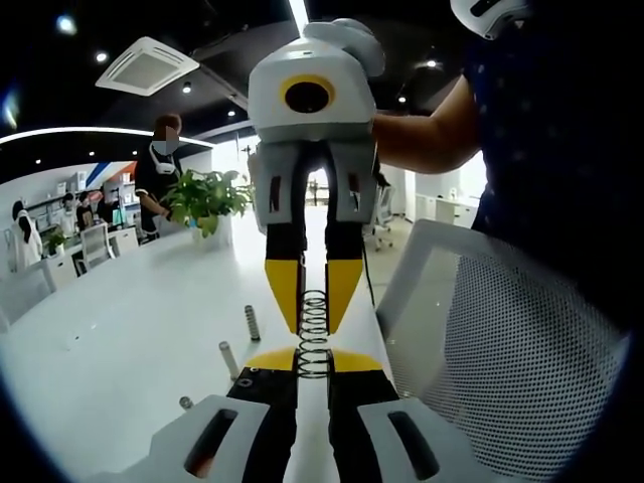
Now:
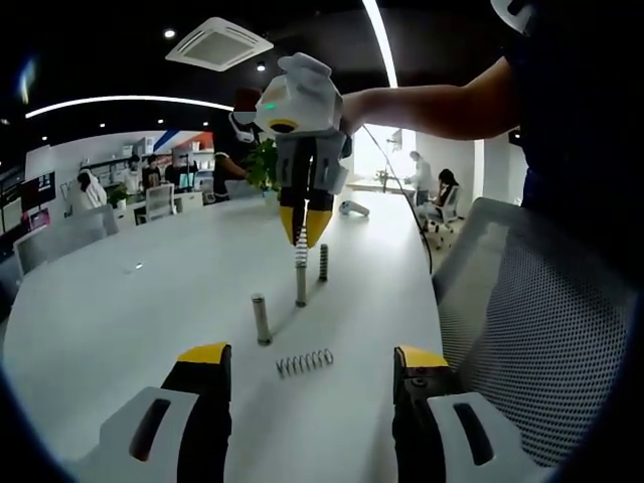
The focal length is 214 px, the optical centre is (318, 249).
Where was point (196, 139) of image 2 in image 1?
[126, 170]
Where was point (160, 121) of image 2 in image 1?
[91, 153]
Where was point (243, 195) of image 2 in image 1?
[171, 232]
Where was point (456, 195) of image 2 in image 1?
[389, 195]
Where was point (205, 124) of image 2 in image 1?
[134, 153]
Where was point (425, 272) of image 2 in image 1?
[367, 302]
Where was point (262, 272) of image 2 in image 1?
[192, 337]
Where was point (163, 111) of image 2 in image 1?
[94, 142]
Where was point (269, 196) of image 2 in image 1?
[194, 231]
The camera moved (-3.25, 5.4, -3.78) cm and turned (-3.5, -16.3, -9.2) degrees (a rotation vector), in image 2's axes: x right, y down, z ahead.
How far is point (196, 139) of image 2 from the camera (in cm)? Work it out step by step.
Same point in image 1: (126, 170)
Lens distortion: too large to triangulate
Depth ≈ 401.6 cm
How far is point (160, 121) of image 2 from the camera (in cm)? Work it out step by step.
Same point in image 1: (91, 153)
Lens distortion: too large to triangulate
Depth ≈ 309.1 cm
